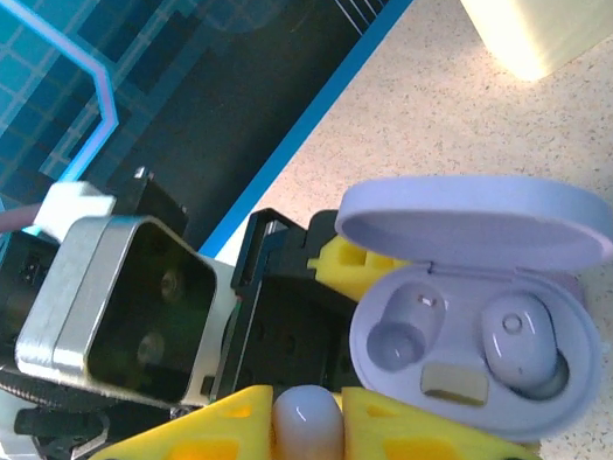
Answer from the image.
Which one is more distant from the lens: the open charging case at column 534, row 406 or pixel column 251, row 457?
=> The open charging case at column 534, row 406, it's more distant.
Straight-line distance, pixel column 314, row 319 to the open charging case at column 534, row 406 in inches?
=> The distance is about 3.5 inches.
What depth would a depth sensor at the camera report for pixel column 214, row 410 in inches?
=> Somewhere near 3.1 inches.
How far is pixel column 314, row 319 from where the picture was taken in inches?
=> I'd say 6.8 inches.
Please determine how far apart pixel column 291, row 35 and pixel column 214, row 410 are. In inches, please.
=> About 26.0 inches apart.
